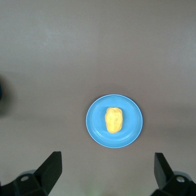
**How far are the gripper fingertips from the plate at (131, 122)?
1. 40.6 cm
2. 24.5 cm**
1

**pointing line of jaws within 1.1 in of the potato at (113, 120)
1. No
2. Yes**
1

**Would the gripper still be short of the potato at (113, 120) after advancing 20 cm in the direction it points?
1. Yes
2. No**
1

